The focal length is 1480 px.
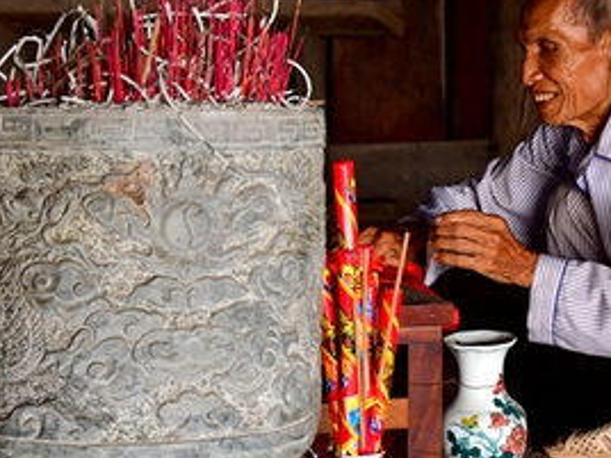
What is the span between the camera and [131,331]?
6.78ft

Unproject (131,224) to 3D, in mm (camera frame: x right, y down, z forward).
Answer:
(-239, -6, 2049)

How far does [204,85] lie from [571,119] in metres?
1.14

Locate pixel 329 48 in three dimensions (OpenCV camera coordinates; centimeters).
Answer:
(8, -61, 499)

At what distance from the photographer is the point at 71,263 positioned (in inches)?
80.9

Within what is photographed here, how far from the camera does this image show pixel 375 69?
502 cm

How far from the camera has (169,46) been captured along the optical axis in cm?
215

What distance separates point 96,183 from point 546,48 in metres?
1.25

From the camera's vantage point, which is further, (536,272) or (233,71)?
(536,272)

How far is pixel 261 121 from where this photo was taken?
209cm

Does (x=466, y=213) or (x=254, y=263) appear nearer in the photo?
(x=254, y=263)

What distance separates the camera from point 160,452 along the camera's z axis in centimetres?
210

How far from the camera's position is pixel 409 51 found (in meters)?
5.03

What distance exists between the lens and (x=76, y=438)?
2.09 m

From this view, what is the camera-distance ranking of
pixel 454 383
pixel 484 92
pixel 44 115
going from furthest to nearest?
1. pixel 484 92
2. pixel 454 383
3. pixel 44 115

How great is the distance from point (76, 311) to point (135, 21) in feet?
1.38

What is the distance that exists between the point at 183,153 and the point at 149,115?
0.07 metres

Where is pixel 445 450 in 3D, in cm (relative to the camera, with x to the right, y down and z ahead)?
(26, 41, 276)

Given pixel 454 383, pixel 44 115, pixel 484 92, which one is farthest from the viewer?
pixel 484 92

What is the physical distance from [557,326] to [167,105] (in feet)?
3.60

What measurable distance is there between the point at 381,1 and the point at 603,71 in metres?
2.05

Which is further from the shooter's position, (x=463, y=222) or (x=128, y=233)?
(x=463, y=222)

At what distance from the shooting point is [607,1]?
2.93m
